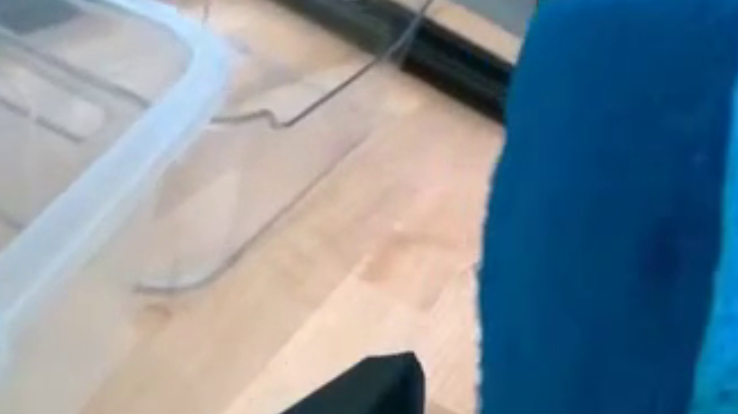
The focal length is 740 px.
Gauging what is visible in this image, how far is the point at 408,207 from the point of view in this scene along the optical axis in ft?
1.52

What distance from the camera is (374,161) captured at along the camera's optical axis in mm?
492

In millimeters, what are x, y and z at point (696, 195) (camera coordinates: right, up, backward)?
(38, 1, -80)

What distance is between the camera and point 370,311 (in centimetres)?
38.4

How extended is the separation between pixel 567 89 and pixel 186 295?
0.29 metres

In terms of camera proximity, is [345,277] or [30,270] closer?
[30,270]

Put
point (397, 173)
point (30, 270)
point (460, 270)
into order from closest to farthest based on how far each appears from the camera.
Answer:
point (30, 270) < point (460, 270) < point (397, 173)

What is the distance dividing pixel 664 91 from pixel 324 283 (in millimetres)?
316

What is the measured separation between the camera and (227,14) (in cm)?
58.0

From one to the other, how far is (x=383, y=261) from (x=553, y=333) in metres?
0.31

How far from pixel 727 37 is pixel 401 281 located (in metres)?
0.34

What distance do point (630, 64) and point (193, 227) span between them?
33.0 cm

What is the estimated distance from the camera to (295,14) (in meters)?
0.61

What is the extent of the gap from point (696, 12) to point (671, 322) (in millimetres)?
37

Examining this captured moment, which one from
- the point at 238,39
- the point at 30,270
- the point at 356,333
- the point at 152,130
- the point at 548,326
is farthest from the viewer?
the point at 238,39

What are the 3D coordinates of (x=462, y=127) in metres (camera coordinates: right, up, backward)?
(0.072, 0.060, -0.556)

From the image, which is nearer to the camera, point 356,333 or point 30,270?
point 30,270

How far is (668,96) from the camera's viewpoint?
0.08 m

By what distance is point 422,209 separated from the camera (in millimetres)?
465

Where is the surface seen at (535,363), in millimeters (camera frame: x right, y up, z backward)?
(26, -25, -113)

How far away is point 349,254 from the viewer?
41.3 centimetres

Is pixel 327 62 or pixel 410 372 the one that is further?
pixel 327 62

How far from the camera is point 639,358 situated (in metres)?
0.09
